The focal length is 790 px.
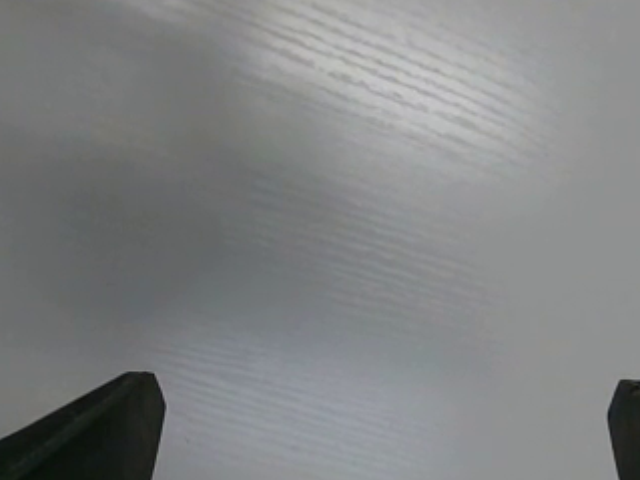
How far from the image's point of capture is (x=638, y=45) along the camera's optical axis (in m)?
0.291

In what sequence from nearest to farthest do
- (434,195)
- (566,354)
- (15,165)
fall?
(15,165)
(434,195)
(566,354)

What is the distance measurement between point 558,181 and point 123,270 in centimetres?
16.6

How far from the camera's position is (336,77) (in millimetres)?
280

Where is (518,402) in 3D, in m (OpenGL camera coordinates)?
(0.083, -0.068, -0.322)

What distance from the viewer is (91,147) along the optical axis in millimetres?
276

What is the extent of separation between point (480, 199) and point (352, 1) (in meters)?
0.086

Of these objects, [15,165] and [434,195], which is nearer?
[15,165]

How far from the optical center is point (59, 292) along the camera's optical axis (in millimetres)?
287

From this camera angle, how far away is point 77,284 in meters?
0.287

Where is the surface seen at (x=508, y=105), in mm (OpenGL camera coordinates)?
(70, 50, -291)

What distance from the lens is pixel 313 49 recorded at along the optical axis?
27.7 cm

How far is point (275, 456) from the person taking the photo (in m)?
0.313

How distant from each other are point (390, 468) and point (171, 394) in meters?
0.094

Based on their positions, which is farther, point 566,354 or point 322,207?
point 566,354

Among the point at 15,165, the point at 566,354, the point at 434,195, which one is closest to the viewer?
the point at 15,165

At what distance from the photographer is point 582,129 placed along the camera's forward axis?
296mm

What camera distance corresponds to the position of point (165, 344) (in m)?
0.296

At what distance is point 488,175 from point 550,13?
63 mm

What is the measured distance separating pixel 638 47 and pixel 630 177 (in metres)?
0.050

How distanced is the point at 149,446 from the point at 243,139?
0.509 ft

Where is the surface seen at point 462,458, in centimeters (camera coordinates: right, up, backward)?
(6.0, -9.2, -32.5)

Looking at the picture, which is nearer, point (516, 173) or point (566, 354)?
point (516, 173)
